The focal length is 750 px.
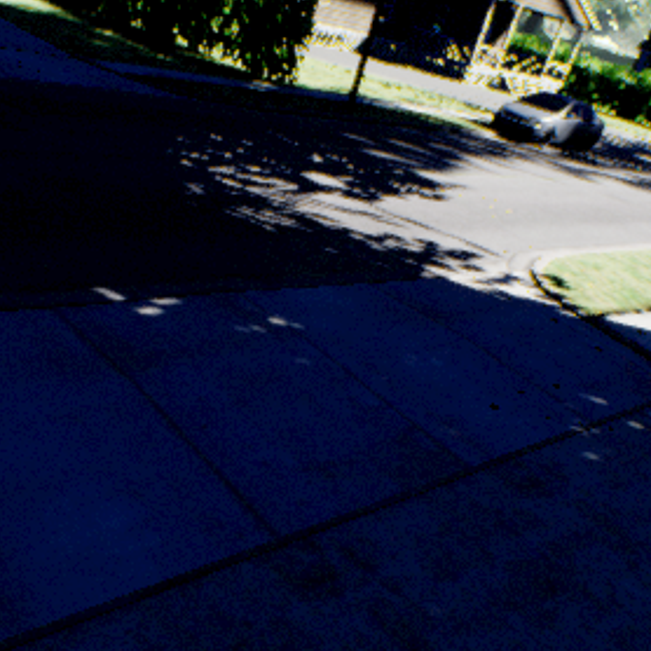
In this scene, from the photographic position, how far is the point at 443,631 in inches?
174

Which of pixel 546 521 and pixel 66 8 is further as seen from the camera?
pixel 66 8

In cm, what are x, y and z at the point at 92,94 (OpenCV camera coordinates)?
(-482, -466, 1522)

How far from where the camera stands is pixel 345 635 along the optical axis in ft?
13.6

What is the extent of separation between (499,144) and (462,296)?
16.7 m

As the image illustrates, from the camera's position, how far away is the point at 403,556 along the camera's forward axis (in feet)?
16.2

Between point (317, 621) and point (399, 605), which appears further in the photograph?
point (399, 605)

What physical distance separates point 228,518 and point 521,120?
24.2m

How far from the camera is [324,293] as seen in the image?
8765 mm

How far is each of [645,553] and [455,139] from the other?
1932cm

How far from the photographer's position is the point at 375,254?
10807mm

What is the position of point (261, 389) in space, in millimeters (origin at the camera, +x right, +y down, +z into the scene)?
(-568, 557, 6251)

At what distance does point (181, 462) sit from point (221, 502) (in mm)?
440

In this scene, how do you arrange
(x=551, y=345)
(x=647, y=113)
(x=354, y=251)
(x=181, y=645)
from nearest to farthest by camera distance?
1. (x=181, y=645)
2. (x=551, y=345)
3. (x=354, y=251)
4. (x=647, y=113)

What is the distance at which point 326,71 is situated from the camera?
1253 inches

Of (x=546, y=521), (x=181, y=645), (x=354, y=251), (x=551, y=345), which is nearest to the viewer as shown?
(x=181, y=645)

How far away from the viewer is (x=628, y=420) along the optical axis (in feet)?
26.6

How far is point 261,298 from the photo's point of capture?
26.5ft

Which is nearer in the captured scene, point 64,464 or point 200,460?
point 64,464

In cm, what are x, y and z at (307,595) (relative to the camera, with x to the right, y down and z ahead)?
(-12, 161, 433)

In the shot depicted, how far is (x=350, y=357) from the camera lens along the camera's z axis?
24.1ft

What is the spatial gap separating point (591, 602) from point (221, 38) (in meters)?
22.4

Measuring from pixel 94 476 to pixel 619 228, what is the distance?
1560 centimetres
